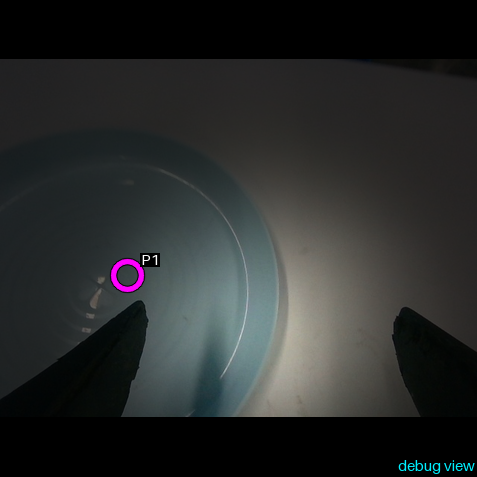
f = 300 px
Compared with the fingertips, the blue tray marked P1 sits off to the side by 73mm left.
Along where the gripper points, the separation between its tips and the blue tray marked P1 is 55mm.
